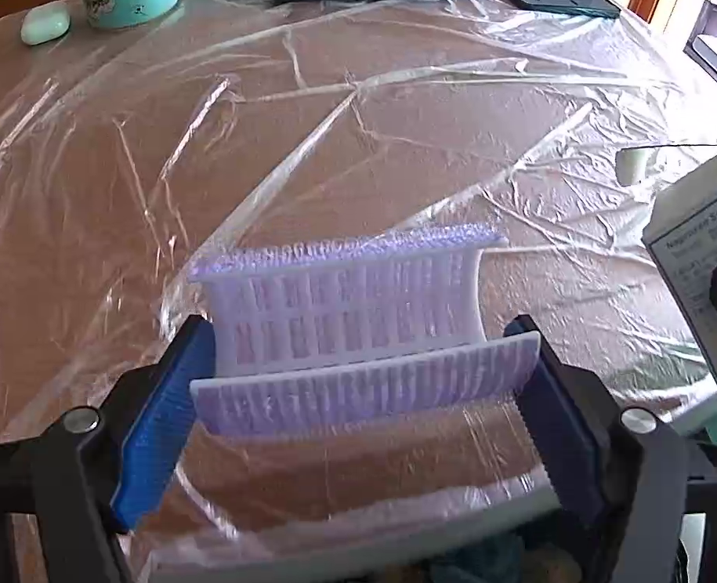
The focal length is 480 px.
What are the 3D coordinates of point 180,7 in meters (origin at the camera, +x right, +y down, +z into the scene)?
(-0.148, -0.227, 0.325)

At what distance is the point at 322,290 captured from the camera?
0.106m

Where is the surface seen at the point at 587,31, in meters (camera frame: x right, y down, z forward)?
(0.221, -0.237, 0.370)

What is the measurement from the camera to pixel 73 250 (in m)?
0.195

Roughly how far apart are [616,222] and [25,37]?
1.469 ft

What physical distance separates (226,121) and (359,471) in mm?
195

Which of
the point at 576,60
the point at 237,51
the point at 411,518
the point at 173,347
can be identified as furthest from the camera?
the point at 576,60

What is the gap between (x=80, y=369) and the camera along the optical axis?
16.6 centimetres

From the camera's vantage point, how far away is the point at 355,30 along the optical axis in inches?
12.49

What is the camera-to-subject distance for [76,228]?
20.2 cm

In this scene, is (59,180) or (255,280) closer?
(255,280)

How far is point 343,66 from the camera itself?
289 mm

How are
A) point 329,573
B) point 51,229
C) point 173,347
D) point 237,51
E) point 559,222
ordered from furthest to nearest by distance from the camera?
point 237,51 → point 559,222 → point 51,229 → point 329,573 → point 173,347

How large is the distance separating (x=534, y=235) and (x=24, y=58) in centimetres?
38.5

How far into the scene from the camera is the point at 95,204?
8.29 inches

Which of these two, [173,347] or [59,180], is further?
[59,180]

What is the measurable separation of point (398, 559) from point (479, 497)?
4.3 cm

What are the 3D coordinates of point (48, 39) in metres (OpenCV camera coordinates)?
(-0.255, -0.192, 0.291)

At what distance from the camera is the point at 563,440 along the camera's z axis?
0.082 m

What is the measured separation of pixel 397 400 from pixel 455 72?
0.271m

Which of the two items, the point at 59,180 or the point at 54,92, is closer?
the point at 59,180

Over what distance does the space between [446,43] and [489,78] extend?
0.051 m

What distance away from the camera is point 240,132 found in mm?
246
